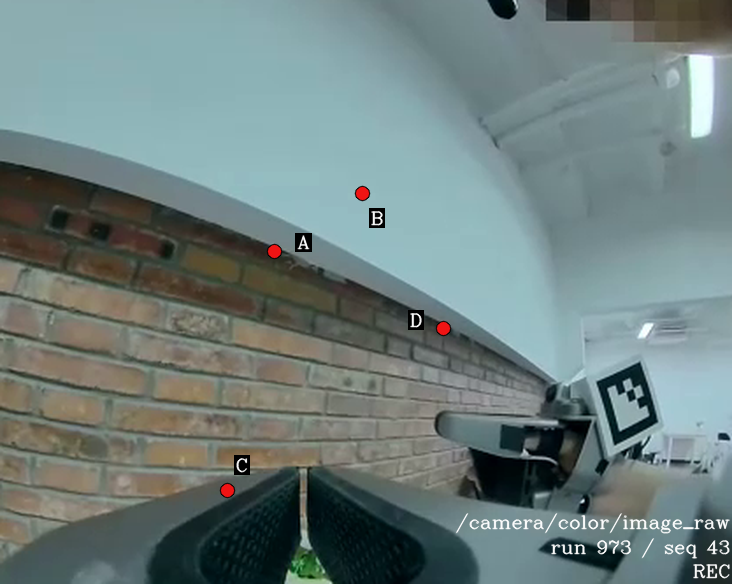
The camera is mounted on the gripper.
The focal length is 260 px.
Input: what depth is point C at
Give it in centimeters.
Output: 6.6 centimeters
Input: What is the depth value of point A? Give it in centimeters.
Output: 52.8 centimeters
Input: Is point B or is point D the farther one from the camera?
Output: point D
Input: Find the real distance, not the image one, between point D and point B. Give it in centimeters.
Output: 59.9 centimeters
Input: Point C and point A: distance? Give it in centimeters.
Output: 50.8 centimeters
